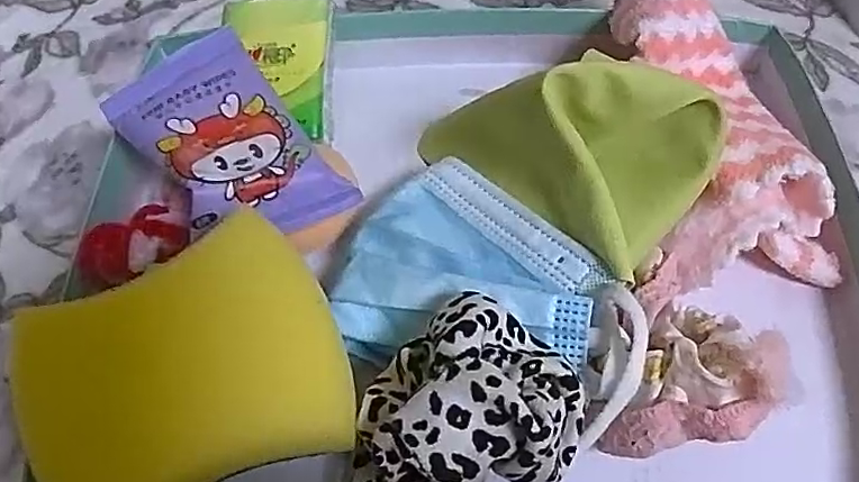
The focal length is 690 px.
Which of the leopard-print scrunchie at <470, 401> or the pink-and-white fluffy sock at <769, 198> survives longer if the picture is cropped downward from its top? The leopard-print scrunchie.
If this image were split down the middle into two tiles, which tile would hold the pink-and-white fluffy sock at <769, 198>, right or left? Right.
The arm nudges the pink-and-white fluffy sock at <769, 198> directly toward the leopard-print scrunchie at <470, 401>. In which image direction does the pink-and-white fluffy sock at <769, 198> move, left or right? Left.
